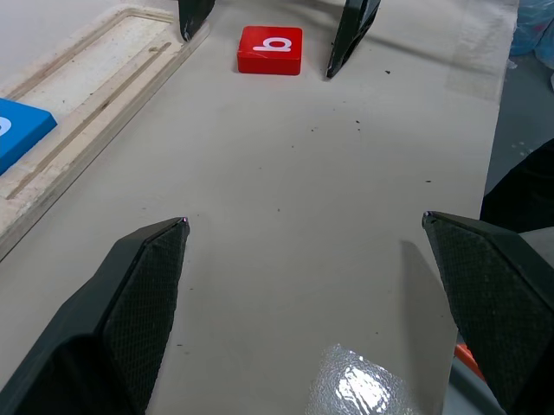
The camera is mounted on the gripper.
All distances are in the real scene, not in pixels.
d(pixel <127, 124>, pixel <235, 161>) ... 2.0 inches.
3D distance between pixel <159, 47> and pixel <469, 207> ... 6.4 inches.
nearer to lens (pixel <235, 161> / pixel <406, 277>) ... Pixel <406, 277>.
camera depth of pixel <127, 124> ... 5.6 inches.
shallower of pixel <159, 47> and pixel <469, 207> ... Pixel <469, 207>.
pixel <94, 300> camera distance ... 2.4 inches.
